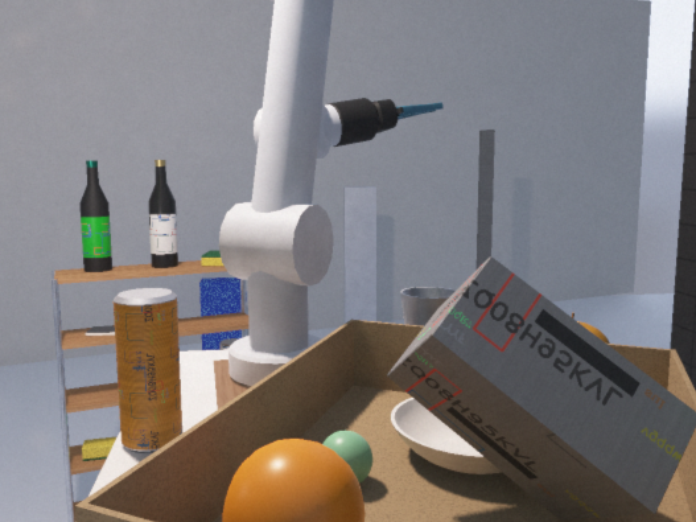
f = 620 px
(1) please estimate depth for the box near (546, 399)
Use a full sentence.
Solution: The camera is separated from the box near (546, 399) by 35 cm.
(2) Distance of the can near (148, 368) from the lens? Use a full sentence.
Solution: The can near (148, 368) sits 50 cm from the camera.
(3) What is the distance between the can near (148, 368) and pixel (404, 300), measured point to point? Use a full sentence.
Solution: A straight line from the can near (148, 368) to pixel (404, 300) would be 36 cm long.
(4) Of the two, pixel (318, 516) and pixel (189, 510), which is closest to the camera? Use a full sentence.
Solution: Of pixel (189, 510) and pixel (318, 516), the one nearer the lens is pixel (318, 516).
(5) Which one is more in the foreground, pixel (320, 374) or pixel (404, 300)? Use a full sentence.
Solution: Of pixel (320, 374) and pixel (404, 300), the camera is closer to pixel (320, 374).
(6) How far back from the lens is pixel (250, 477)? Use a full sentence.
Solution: Pixel (250, 477) is at a depth of 33 cm.
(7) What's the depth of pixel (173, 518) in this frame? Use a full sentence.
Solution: The z-distance from the camera to pixel (173, 518) is 37 cm.
